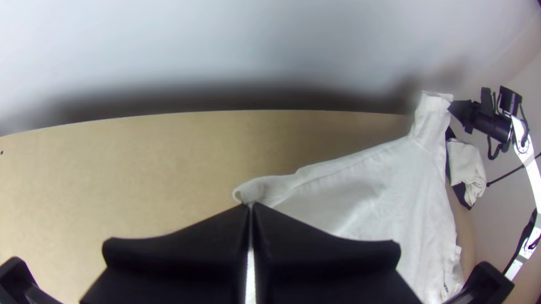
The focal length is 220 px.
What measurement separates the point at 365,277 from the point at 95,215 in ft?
0.79

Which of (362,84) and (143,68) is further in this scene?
(362,84)

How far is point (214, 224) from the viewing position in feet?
0.23

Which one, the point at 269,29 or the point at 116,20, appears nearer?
the point at 116,20

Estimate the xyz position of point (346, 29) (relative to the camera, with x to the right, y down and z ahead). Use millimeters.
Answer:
(142, -219, 327)

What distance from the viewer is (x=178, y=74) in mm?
327

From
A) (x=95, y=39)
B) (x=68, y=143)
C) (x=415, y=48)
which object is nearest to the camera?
(x=68, y=143)

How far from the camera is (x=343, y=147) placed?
33.4 cm

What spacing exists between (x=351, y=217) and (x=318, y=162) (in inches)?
3.57

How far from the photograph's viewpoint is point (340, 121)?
0.35m

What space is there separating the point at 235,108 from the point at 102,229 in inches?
14.26

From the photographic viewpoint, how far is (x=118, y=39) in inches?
8.58

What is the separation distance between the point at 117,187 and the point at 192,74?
0.763ft

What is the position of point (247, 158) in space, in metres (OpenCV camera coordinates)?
(-0.028, 0.008, 0.260)

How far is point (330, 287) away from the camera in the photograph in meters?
0.04

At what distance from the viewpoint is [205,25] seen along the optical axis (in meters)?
0.26

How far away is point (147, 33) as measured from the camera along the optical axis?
23.3 cm

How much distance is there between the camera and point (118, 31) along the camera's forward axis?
20.8 cm

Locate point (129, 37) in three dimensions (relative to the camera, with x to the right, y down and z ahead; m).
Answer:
(-0.195, -0.164, 0.226)

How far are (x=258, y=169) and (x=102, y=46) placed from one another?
29.0cm

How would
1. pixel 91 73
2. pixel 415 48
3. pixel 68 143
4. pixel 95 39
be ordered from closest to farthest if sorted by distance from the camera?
pixel 68 143 → pixel 95 39 → pixel 91 73 → pixel 415 48

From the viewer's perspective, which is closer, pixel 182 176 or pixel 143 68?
pixel 182 176

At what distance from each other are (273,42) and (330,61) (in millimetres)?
140
